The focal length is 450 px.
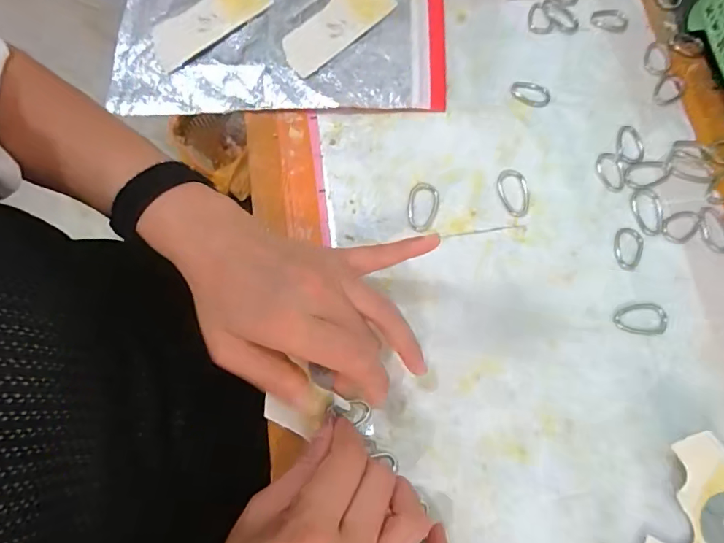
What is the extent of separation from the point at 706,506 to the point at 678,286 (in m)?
0.132

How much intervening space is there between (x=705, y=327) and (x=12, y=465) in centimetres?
40.5

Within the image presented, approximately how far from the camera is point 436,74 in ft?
1.110

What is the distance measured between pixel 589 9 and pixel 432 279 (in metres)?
0.260

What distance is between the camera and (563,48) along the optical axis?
35.0 cm

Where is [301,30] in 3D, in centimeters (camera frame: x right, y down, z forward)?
(-4.6, -18.4, 34.6)

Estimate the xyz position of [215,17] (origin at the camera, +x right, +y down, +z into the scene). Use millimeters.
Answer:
(-113, -196, 351)

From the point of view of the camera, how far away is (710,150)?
331mm

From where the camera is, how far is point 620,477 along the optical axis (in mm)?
267

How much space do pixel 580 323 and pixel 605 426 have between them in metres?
0.063

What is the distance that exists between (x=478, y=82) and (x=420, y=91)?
4.7 cm

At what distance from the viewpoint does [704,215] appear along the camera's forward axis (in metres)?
0.319

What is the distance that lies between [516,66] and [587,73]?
5.5 cm

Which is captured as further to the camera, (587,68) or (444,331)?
(587,68)

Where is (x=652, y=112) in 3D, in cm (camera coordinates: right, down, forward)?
(21.6, -11.8, 33.9)

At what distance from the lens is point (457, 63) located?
0.345 m

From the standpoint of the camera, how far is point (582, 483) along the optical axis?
0.267 meters

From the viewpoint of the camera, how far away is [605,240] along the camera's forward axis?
12.19 inches

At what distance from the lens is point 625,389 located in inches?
11.08

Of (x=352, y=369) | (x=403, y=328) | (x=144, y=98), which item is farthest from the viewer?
(x=144, y=98)

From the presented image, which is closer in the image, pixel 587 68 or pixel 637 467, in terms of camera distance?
pixel 637 467

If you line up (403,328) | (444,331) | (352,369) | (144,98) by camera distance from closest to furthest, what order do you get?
(352,369)
(403,328)
(444,331)
(144,98)

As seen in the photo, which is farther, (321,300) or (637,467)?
(637,467)
